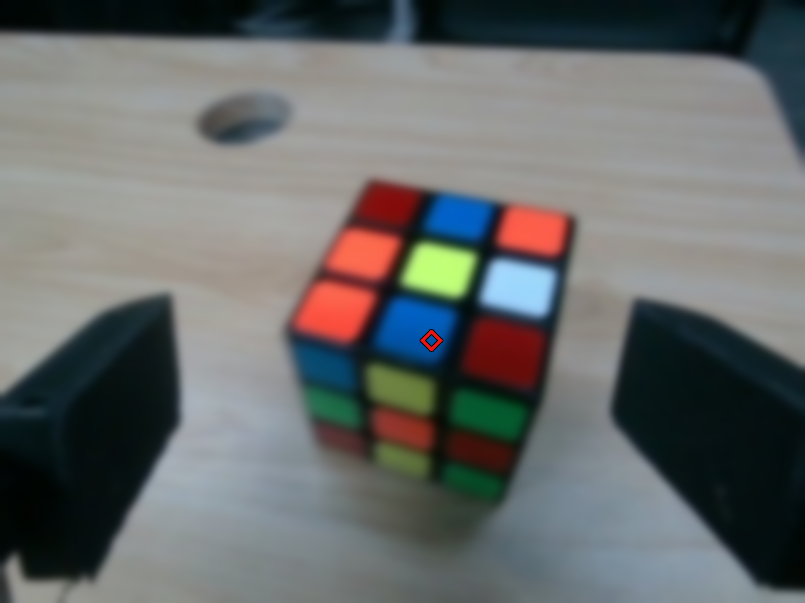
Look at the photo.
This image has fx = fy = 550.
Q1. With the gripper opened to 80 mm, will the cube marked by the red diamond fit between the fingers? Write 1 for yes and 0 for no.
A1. 1

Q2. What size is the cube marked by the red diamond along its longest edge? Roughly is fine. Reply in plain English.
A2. The length of the cube marked by the red diamond is about 76 mm.

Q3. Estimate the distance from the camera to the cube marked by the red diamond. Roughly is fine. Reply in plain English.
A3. The cube marked by the red diamond is at a depth of 114 mm.

